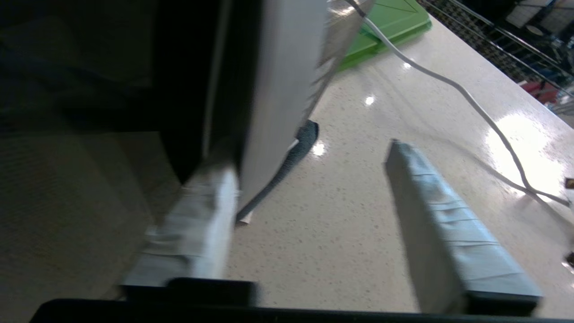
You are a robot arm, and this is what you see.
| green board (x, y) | (389, 23) |
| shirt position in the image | No shirt visible. |
